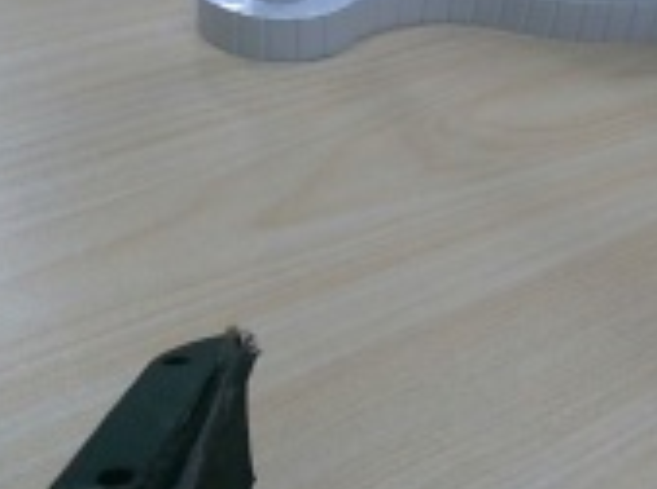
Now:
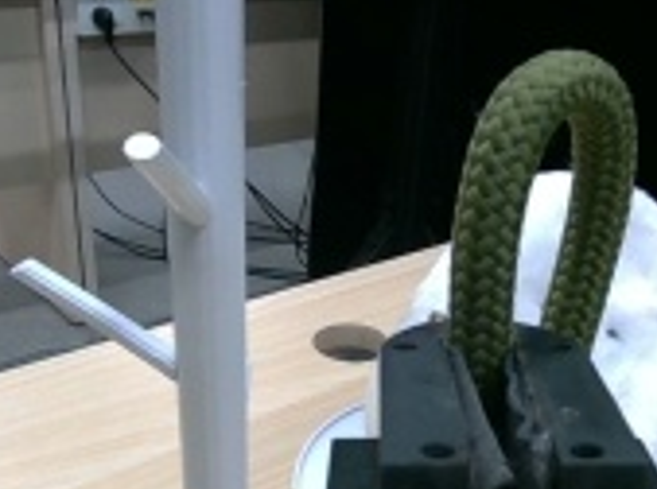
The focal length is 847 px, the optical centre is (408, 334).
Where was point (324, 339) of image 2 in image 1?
out of view
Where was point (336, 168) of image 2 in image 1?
out of view
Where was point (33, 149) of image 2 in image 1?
out of view
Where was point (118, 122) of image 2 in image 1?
out of view
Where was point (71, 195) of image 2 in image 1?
out of view
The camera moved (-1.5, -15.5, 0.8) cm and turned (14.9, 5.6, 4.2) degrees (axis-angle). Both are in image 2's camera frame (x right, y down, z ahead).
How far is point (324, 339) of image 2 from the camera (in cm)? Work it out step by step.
Same point in image 1: out of view, so can't triangulate
Depth by eye ≈ 54.9 cm
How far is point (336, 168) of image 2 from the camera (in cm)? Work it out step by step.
Same point in image 1: out of view, so can't triangulate
Depth by eye ≈ 156.3 cm
